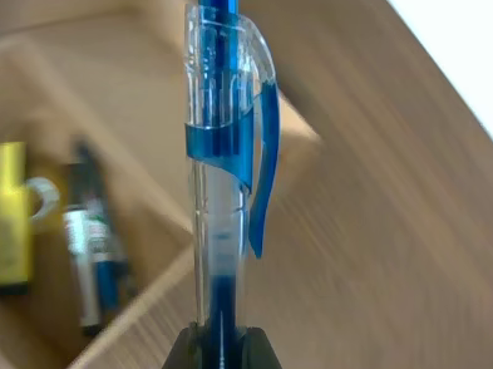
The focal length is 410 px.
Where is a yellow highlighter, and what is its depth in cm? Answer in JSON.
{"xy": [9, 195], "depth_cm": 31.4}
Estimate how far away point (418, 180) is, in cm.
41.6
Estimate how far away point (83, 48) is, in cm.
30.0
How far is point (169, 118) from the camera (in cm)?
31.4
